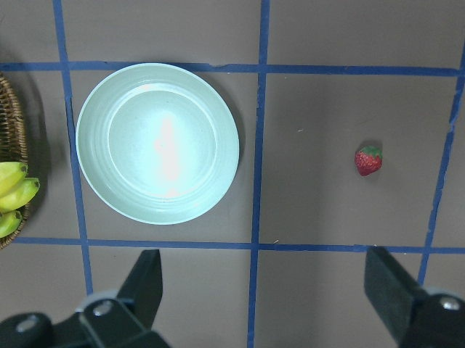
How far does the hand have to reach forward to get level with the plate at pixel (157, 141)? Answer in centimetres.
The plate at pixel (157, 141) is 27.6 centimetres ahead.
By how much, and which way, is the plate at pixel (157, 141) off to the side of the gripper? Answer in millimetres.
Around 120 millimetres to the left.
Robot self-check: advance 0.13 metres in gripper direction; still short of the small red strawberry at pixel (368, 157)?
Yes
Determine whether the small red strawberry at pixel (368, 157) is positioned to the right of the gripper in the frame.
Yes
